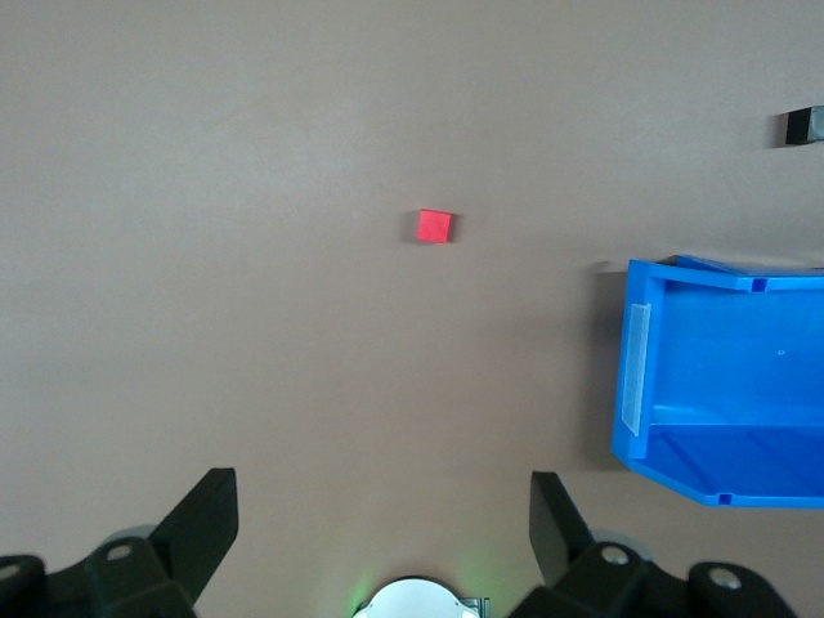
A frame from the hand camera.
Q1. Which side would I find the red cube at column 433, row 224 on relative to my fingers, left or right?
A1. right

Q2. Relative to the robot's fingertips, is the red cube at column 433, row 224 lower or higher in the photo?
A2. higher

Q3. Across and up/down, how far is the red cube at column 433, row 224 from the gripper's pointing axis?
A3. right: 1.2 in, up: 5.1 in

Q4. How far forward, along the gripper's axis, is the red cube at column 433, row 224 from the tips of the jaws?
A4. 16.7 in

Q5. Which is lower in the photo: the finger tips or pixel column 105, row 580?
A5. pixel column 105, row 580

